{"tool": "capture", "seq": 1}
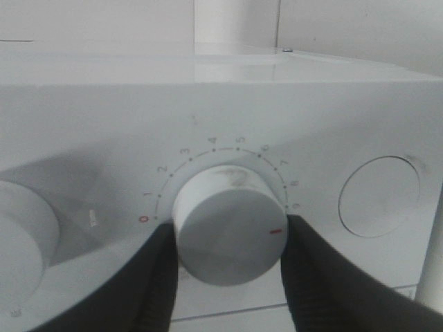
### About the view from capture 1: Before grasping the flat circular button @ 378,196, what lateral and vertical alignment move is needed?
Move 2.2 inches right and 0.6 inches up.

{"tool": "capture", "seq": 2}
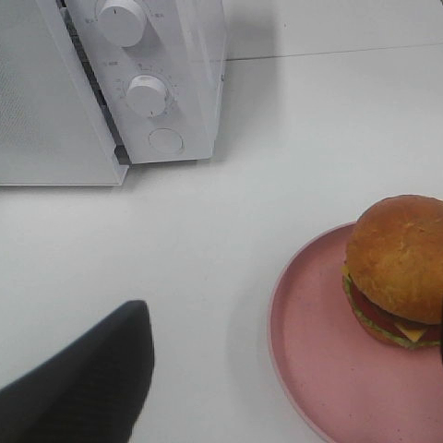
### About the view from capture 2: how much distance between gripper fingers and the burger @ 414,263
The gap is 8.2 inches.

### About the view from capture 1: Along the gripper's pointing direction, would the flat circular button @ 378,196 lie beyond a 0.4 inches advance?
yes

